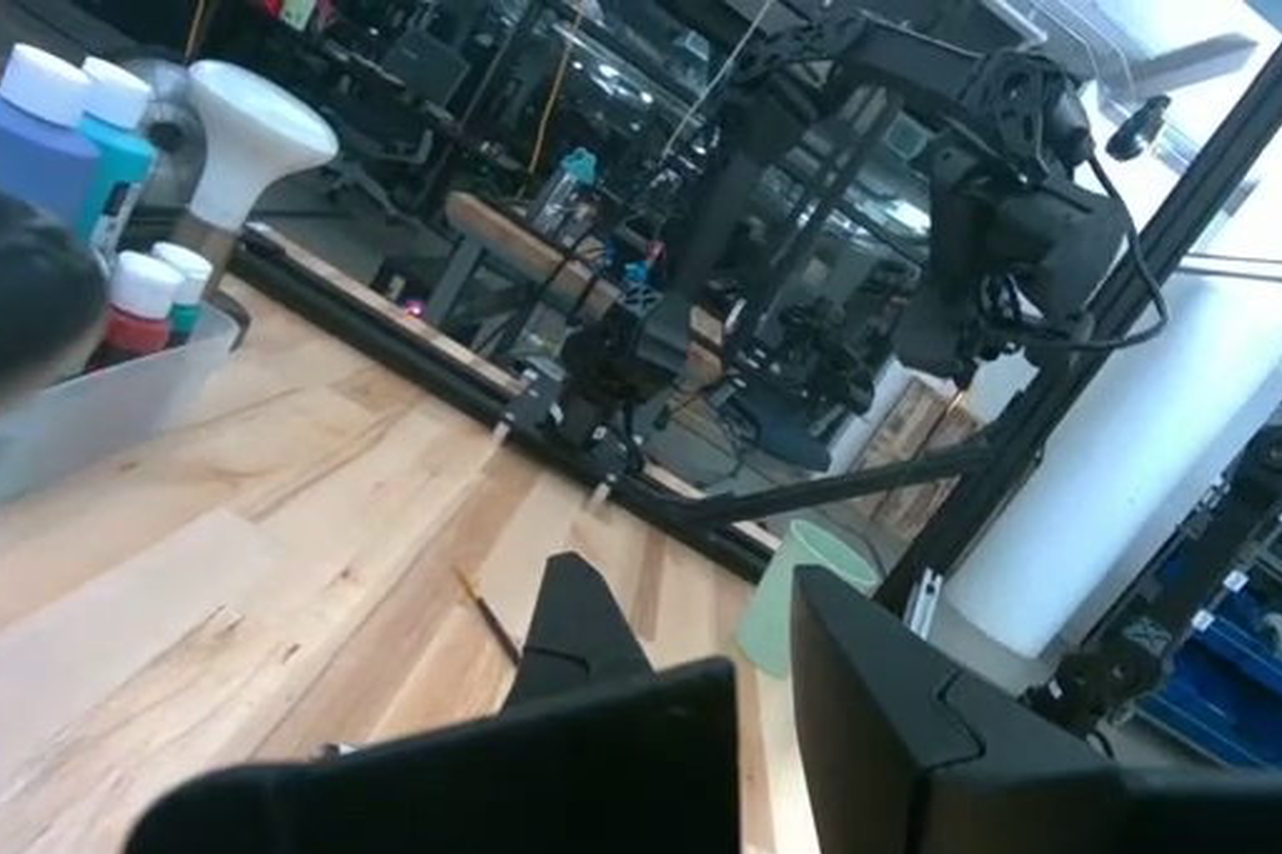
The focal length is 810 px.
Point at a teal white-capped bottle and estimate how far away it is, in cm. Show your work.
Position in the image: (116, 98)
Edges: (115, 65), (120, 238)
Apparent size = √((120 − 115)² + (238 − 65)²) = 173 px
Real size ≈ 8.3 cm
Depth = focal length × real size ÷ apparent size = 810 × 8.3 ÷ 173 = 38.9 cm
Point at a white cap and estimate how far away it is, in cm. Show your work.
Position in the image: (43, 86)
Edges: (31, 114), (59, 58)
Apparent size = √((59 − 31)² + (114 − 58)²) = 63 px
Real size ≈ 2.7 cm
Depth = focal length × real size ÷ apparent size = 810 × 2.7 ÷ 63 = 34.7 cm
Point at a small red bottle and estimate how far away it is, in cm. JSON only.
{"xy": [143, 284], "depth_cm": 39.3}
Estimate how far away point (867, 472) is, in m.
0.783
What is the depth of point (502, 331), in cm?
288.5
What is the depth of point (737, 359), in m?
2.379
